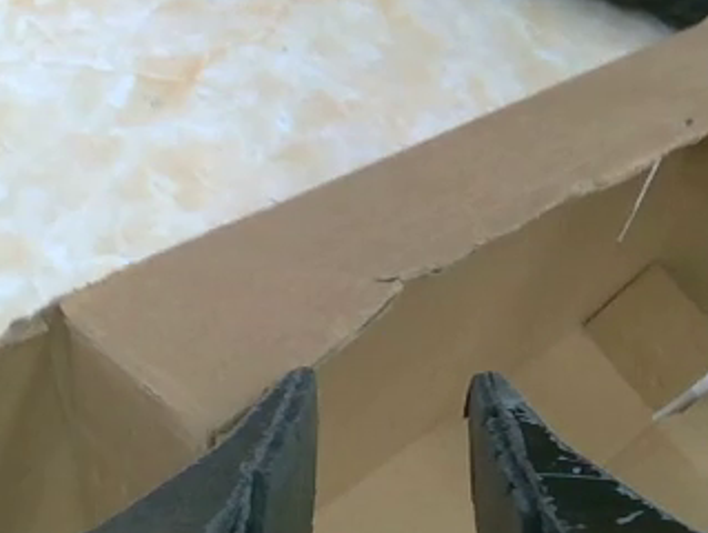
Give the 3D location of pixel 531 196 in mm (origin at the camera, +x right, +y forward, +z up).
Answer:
(43, 210, 17)

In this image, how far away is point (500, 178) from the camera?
0.218m

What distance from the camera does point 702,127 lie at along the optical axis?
0.236m

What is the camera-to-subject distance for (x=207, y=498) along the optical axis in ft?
0.301

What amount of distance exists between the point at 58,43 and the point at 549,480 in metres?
0.422

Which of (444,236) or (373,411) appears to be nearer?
(444,236)

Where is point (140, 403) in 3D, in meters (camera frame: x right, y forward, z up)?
(-0.040, 0.164, -0.026)

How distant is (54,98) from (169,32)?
7.9 centimetres

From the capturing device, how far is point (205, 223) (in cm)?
41.5

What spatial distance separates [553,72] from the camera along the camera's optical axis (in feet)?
1.802

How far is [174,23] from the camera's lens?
1.590 ft

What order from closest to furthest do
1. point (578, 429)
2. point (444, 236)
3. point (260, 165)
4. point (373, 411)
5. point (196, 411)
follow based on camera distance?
point (196, 411) → point (444, 236) → point (373, 411) → point (578, 429) → point (260, 165)

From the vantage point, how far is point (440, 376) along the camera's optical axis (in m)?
0.339

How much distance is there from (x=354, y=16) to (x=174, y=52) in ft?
0.383

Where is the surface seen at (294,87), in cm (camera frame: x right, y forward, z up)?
(-3.2, 48.1, 9.8)

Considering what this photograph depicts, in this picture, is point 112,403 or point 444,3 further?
point 444,3

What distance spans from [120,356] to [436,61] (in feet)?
1.299

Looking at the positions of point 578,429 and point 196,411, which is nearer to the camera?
point 196,411

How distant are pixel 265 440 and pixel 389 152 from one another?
1.220 ft

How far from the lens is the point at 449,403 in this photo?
0.367m

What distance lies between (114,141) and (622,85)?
10.20 inches

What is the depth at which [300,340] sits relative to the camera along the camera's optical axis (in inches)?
6.74

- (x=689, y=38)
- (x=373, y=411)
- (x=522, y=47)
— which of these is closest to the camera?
(x=689, y=38)
